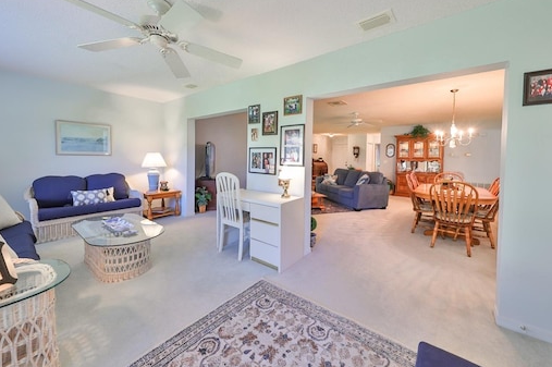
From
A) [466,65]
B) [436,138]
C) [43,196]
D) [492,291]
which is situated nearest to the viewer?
[466,65]

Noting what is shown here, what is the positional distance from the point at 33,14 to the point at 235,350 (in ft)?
9.87

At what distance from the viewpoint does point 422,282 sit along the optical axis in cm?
231

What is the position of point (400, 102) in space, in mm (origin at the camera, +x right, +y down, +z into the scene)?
(2291, -1493, 4030)

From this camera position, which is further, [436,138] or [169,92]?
[436,138]

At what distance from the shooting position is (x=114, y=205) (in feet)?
13.1

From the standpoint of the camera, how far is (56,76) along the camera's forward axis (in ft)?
12.2

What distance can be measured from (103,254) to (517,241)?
3.47m

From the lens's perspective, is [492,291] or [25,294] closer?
[25,294]

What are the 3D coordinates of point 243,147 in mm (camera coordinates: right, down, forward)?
(-829, -1024, 6448)

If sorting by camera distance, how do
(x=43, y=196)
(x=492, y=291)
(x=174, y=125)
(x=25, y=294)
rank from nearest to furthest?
(x=25, y=294), (x=492, y=291), (x=43, y=196), (x=174, y=125)

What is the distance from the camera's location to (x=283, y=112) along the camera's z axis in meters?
3.01

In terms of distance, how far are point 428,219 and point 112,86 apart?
20.1 feet

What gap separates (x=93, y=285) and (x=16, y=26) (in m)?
2.44

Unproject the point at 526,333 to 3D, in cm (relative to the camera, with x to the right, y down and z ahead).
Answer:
(177, 104, 161)

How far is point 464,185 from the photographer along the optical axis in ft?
9.35

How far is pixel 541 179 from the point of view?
146 centimetres

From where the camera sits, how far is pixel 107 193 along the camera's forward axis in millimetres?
4093

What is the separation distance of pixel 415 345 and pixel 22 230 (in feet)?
12.0

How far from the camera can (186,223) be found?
177 inches

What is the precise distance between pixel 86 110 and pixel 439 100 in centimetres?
609

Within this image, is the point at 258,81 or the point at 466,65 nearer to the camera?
the point at 466,65

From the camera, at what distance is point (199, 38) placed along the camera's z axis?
225 centimetres
